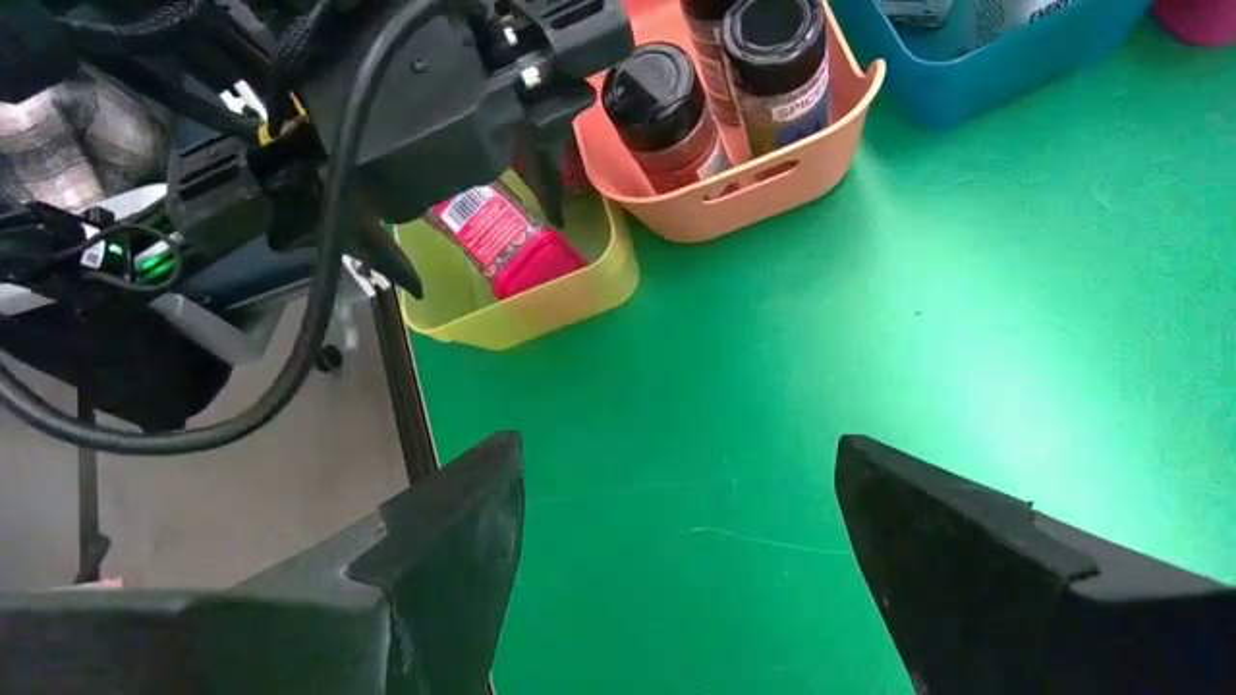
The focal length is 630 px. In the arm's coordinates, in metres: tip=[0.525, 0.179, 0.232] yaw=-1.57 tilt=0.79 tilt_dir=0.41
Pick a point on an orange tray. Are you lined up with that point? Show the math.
Orange tray: at (775, 182)
Spot straight below the gripper: (820, 538)
Error right in the image ≈ 0.001 m
Error up in the image ≈ 0.165 m
Image right, in the arm's axes = (cos(yaw), sin(yaw)) = (cos(-1.57), sin(-1.57)) = (0.001, -1.000)
Image up, in the arm's axes = (-sin(yaw), cos(yaw)) = (1.000, 0.001)
Move = error right * image right + error up * image up = 0.001 * (0.001, -1.000) + 0.165 * (1.000, 0.001) = (0.165, -0.001) m
Goal = tip + move = (0.525, 0.179) + (0.165, -0.001) = (0.690, 0.178) m
Length of the move = sqrt(0.165^2 + (-0.001)^2) = 0.165 m
Lined up (within 0.02 m)? 0.165 >= 0.02, so no
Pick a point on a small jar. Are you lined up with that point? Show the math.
Small jar: at (653, 103)
Spot straight below the gripper: (820, 538)
Error right in the image ≈ -0.040 m
Error up in the image ≈ 0.177 m
Image right, in the arm's axes = (cos(yaw), sin(yaw)) = (cos(-1.57), sin(-1.57)) = (0.001, -1.000)
Image up, in the arm's axes = (-sin(yaw), cos(yaw)) = (1.000, 0.001)
Move = error right * image right + error up * image up = -0.040 * (0.001, -1.000) + 0.177 * (1.000, 0.001) = (0.177, 0.040) m
Goal = tip + move = (0.525, 0.179) + (0.177, 0.040) = (0.702, 0.219) m
Length of the move = sqrt(0.177^2 + 0.040^2) = 0.181 m
Lined up (within 0.02 m)? 0.181 >= 0.02, so no
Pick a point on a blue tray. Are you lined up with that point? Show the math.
Blue tray: at (947, 87)
Spot straight below the gripper: (820, 538)
Error right in the image ≈ 0.085 m
Error up in the image ≈ 0.204 m
Image right, in the arm's axes = (cos(yaw), sin(yaw)) = (cos(-1.57), sin(-1.57)) = (0.001, -1.000)
Image up, in the arm's axes = (-sin(yaw), cos(yaw)) = (1.000, 0.001)
Move = error right * image right + error up * image up = 0.085 * (0.001, -1.000) + 0.204 * (1.000, 0.001) = (0.204, -0.085) m
Goal = tip + move = (0.525, 0.179) + (0.204, -0.085) = (0.729, 0.094) m
Length of the move = sqrt(0.204^2 + (-0.085)^2) = 0.221 m
Lined up (within 0.02 m)? 0.221 >= 0.02, so no
